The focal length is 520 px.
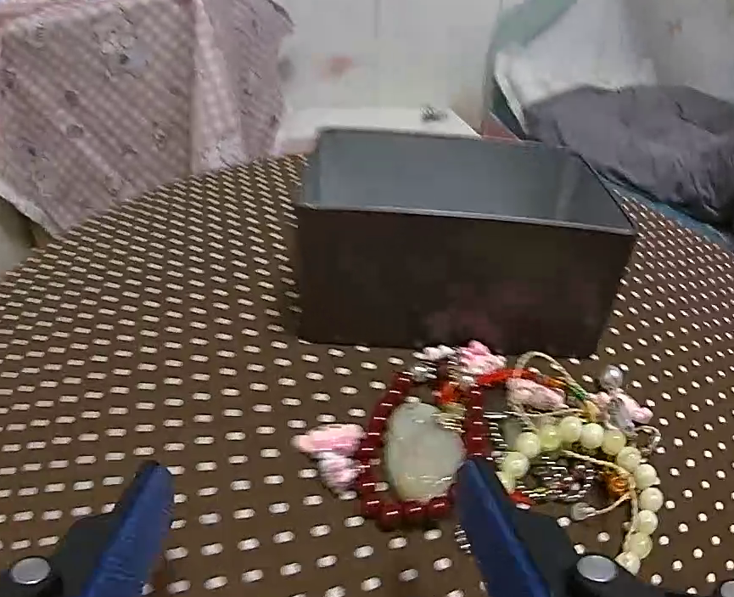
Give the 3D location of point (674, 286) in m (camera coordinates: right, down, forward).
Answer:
(0.191, -0.010, 0.286)

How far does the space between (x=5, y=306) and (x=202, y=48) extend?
676mm

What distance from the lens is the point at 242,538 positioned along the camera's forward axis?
152 mm

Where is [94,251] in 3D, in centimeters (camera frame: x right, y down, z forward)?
(-16.2, -3.0, 28.5)

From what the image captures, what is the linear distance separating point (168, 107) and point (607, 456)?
2.841 ft

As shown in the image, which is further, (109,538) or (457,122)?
(457,122)

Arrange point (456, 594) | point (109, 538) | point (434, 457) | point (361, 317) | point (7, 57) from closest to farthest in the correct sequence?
point (109, 538), point (456, 594), point (434, 457), point (361, 317), point (7, 57)

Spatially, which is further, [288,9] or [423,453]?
[288,9]

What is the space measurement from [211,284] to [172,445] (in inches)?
4.06

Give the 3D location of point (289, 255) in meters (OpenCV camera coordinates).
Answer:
(-0.042, -0.024, 0.288)

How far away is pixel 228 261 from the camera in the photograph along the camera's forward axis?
28.0 centimetres

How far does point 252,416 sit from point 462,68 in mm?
1593

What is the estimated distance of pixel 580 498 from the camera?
168 millimetres

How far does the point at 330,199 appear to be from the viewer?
0.281m

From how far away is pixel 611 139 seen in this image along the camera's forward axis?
1162 mm

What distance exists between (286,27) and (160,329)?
1.303 metres

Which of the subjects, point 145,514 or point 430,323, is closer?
point 145,514

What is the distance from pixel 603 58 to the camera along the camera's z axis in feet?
4.993

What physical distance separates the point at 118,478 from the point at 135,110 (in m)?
0.823

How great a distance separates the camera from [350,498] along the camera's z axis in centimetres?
16.7

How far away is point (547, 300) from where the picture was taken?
0.687 feet

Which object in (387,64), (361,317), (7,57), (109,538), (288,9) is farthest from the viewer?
(387,64)

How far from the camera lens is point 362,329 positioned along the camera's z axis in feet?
0.727
